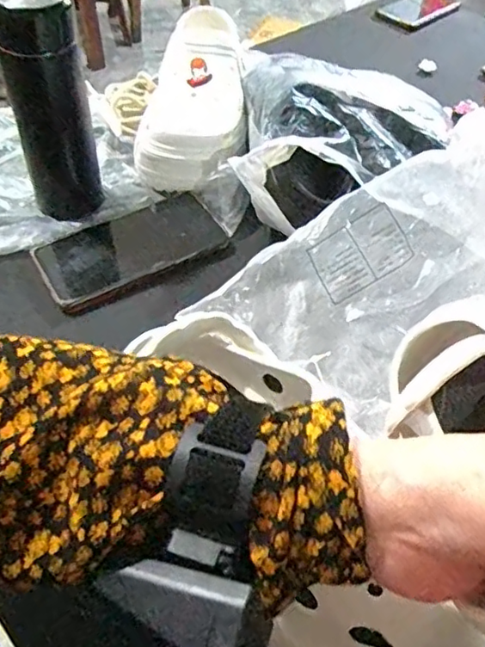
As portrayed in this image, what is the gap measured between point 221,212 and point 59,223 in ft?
0.499

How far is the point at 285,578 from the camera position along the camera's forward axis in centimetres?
23.0

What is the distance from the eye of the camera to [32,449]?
9.60 inches

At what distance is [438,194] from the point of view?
1.608 ft

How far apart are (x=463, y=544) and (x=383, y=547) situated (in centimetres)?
2.9

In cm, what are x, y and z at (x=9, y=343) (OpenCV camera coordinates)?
(-10.5, 0.9, 27.2)

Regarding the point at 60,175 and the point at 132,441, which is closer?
the point at 132,441

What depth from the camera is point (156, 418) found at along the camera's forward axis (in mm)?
249

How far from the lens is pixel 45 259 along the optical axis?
533 millimetres

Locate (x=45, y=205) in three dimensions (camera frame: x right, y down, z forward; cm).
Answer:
(-19.8, -11.9, 59.6)

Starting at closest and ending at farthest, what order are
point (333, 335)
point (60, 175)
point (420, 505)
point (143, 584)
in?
point (420, 505)
point (143, 584)
point (333, 335)
point (60, 175)

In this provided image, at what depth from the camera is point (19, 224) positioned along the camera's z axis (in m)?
0.538

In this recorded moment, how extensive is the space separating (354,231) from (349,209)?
1.8 centimetres

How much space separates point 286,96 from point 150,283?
213 millimetres

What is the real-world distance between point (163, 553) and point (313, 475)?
0.071 m

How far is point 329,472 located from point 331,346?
0.864 feet

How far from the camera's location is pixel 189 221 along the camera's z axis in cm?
57.1

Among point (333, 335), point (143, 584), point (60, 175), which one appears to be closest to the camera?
point (143, 584)

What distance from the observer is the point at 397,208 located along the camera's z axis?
0.485 m

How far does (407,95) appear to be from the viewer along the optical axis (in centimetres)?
61.6

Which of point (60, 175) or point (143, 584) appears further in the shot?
point (60, 175)

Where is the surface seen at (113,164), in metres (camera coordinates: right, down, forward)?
(-0.134, -0.166, 0.614)

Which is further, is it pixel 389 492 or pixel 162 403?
pixel 162 403
